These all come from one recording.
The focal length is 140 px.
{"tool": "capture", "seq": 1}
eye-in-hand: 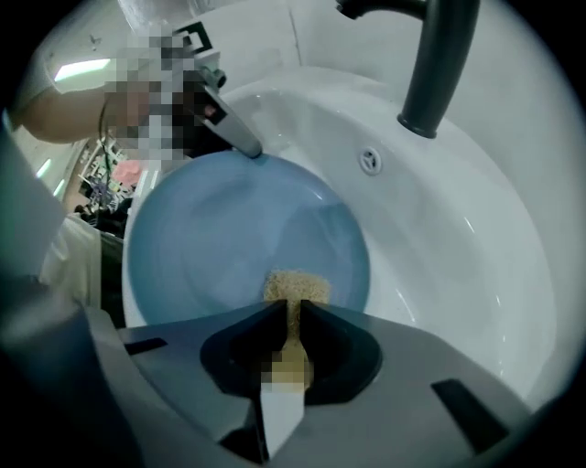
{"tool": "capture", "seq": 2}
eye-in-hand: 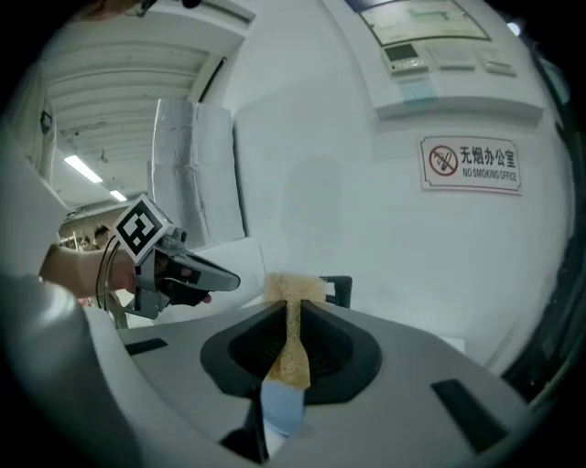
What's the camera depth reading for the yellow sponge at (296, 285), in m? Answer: roughly 0.120 metres
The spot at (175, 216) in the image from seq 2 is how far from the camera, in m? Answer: roughly 0.432 metres
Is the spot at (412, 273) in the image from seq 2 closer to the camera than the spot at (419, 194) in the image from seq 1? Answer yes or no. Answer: no
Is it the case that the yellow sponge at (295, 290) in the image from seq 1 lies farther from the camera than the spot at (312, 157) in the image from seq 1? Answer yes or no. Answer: no
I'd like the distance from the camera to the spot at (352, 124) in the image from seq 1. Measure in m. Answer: roughly 0.123 metres
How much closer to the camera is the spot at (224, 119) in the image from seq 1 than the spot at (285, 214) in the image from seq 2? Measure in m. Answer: 0.377 metres
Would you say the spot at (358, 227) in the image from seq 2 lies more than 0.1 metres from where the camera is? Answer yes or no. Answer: yes
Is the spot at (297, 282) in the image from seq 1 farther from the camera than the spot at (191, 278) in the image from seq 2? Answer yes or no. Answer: no
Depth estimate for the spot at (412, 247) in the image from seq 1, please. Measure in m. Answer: roughly 0.111 metres
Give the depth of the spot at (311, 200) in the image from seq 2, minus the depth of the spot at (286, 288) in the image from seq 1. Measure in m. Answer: 0.289 metres
